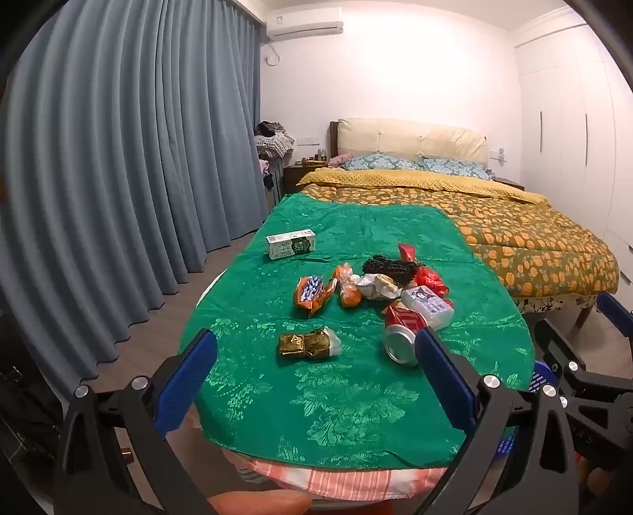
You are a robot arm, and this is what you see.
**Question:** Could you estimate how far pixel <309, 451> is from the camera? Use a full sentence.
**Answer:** Along the camera's viewing axis, pixel <309, 451> is 0.7 feet out.

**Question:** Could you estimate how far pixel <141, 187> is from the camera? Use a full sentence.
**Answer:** Along the camera's viewing axis, pixel <141, 187> is 3.3 feet out.

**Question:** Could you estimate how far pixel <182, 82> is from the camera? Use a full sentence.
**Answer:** Along the camera's viewing axis, pixel <182, 82> is 3.6 feet out.

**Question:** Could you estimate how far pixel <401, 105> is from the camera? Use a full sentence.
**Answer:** Along the camera's viewing axis, pixel <401, 105> is 6.8 feet out.

